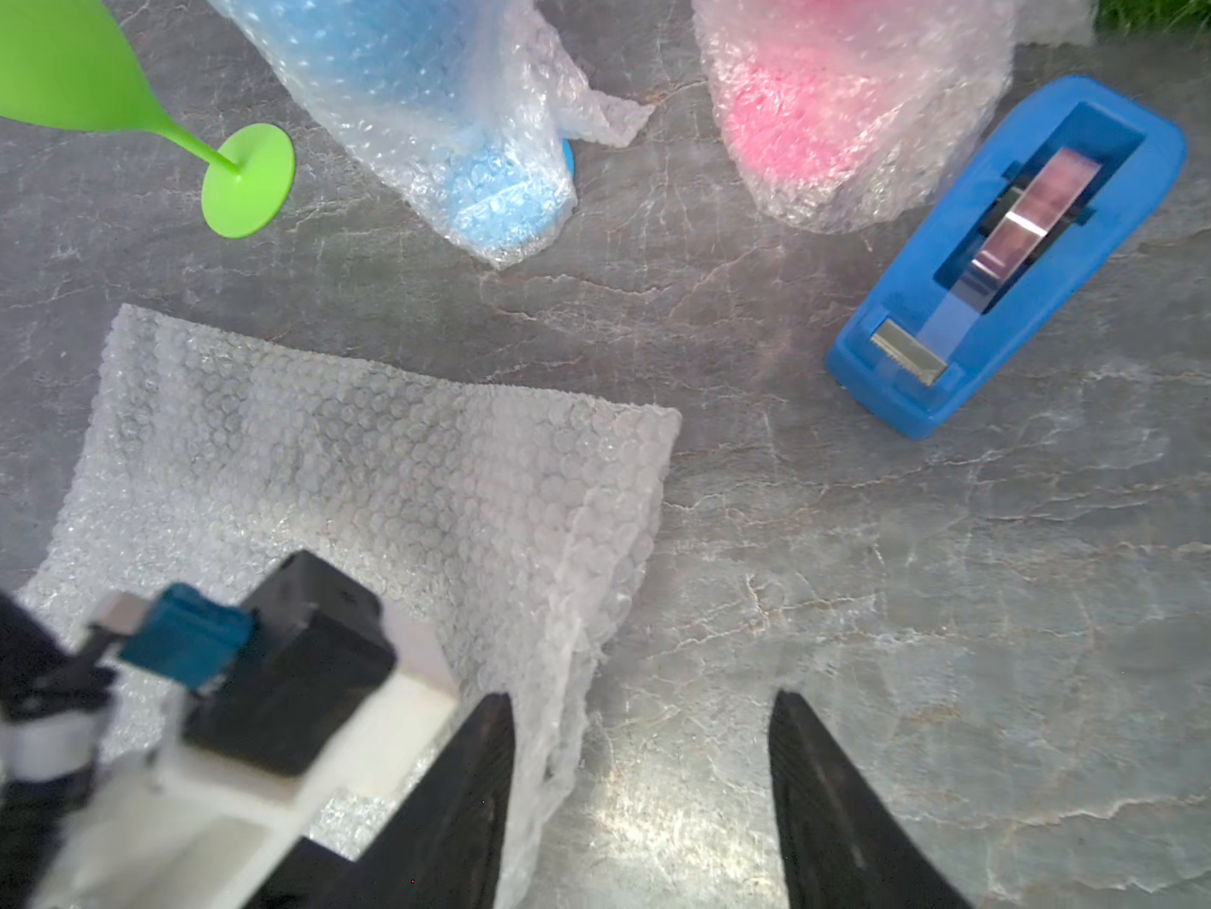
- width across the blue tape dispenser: 0.05 metres.
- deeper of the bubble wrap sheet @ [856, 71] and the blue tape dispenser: The bubble wrap sheet.
